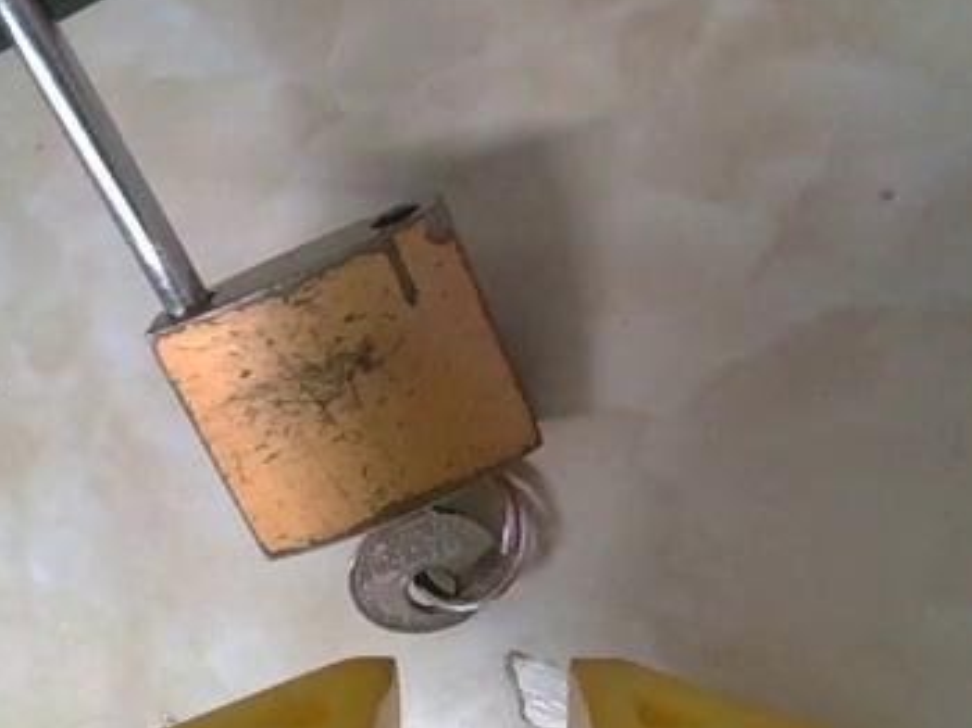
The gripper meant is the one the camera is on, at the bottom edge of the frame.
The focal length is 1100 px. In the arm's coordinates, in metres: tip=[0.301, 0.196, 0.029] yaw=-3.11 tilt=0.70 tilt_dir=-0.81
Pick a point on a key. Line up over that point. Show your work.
Key: at (431, 568)
Where the gripper would land: (576, 660)
Offset right in the picture ≈ -0.014 m
Offset up in the picture ≈ 0.008 m
Picture right, in the arm's axes = (cos(yaw), sin(yaw)) = (cos(-3.11), sin(-3.11)) = (-1.000, -0.032)
Picture up, in the arm's axes = (-sin(yaw), cos(yaw)) = (0.032, -1.000)
Move = offset right * picture right + offset up * picture up = -0.014 * (-1.000, -0.032) + 0.008 * (0.032, -1.000) = (0.014, -0.008) m
Goal = tip + move = (0.301, 0.196) + (0.014, -0.008) = (0.315, 0.188) m
Length of the move = sqrt(0.014^2 + (-0.008)^2) = 0.016 m
Lined up to begin with (within 0.02 m)? 0.016 < 0.02, so yes
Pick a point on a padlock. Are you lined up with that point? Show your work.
Padlock: at (345, 401)
Where the gripper would land: (576, 660)
Offset right in the picture ≈ -0.013 m
Offset up in the picture ≈ 0.026 m
Picture right, in the arm's axes = (cos(yaw), sin(yaw)) = (cos(-3.11), sin(-3.11)) = (-1.000, -0.032)
Picture up, in the arm's axes = (-sin(yaw), cos(yaw)) = (0.032, -1.000)
Move = offset right * picture right + offset up * picture up = -0.013 * (-1.000, -0.032) + 0.026 * (0.032, -1.000) = (0.014, -0.026) m
Goal = tip + move = (0.301, 0.196) + (0.014, -0.026) = (0.315, 0.170) m
Length of the move = sqrt(0.014^2 + (-0.026)^2) = 0.030 m
Lined up (within 0.02 m)? 0.030 >= 0.02, so no
